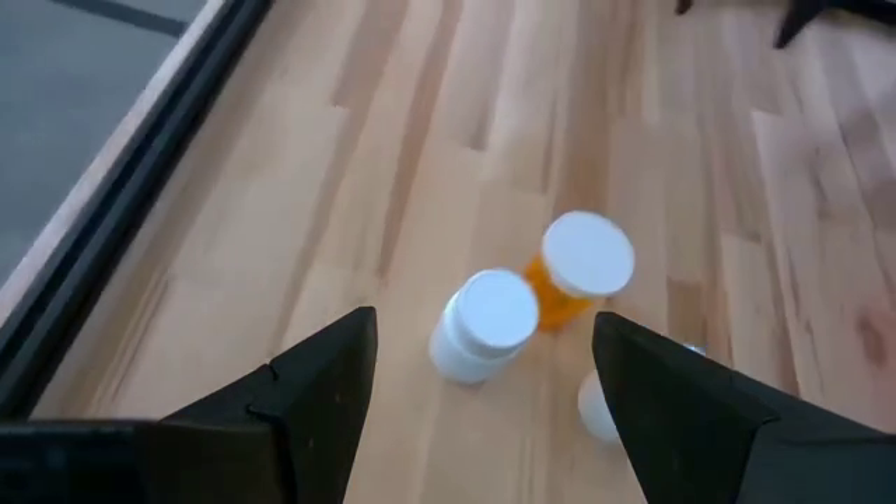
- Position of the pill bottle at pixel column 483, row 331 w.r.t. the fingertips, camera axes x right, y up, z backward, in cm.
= [0.3, -1.2, -7.8]
